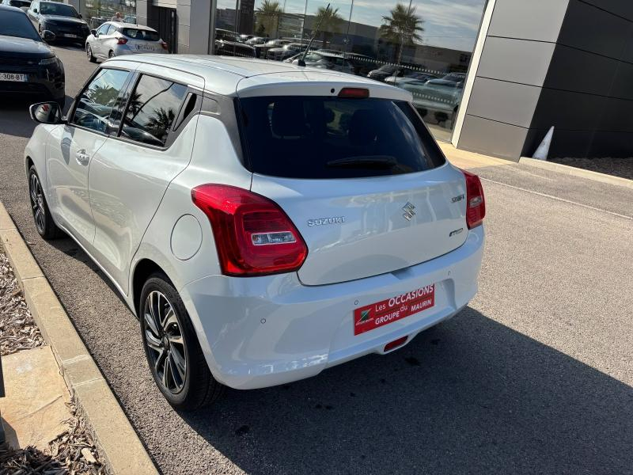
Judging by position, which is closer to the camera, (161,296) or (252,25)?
(161,296)

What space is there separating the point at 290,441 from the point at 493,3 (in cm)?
1245

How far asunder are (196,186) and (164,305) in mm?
692

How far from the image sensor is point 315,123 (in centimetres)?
254

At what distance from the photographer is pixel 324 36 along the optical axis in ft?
53.3

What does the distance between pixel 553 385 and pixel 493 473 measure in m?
1.02

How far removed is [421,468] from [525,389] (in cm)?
106

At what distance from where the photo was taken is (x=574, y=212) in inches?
309

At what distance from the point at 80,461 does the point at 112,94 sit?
7.47 feet

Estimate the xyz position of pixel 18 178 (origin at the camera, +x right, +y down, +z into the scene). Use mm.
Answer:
(-3586, -710, 6012)

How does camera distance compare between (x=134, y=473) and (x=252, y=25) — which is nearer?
(x=134, y=473)

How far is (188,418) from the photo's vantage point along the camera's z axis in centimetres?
262

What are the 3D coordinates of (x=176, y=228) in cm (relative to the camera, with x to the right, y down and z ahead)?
(-67, -4, 237)

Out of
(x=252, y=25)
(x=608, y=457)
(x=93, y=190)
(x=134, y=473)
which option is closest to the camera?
(x=134, y=473)

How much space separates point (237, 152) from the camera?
2.28m

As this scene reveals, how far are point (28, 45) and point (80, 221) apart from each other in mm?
7609

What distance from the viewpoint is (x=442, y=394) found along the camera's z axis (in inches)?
117

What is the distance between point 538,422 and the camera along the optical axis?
9.30 ft

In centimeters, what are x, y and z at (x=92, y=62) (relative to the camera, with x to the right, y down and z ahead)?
(-867, -674, 1930)

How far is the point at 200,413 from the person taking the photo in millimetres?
2652

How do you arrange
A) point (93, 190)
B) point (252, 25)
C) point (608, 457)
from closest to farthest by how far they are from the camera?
point (608, 457) < point (93, 190) < point (252, 25)

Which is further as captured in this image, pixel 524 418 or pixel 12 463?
pixel 524 418

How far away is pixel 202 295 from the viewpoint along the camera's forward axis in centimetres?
221
